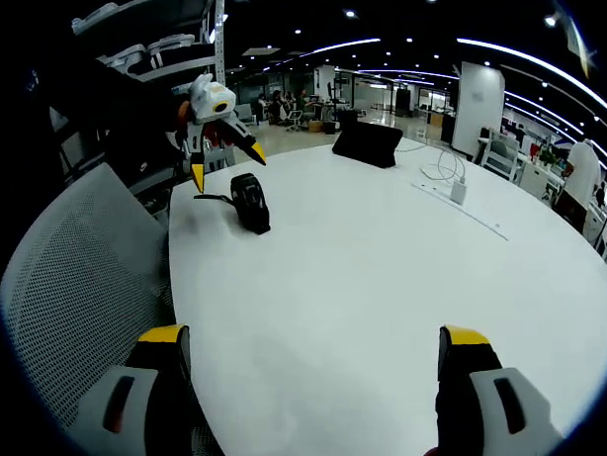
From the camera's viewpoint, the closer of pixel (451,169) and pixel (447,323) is pixel (447,323).
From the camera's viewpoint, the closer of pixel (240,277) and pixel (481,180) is pixel (240,277).
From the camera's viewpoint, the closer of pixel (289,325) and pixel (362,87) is pixel (289,325).
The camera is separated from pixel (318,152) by 74.5 centimeters.
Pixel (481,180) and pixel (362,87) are 546.4 centimeters apart.
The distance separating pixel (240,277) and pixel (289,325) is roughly 10.3 centimeters.
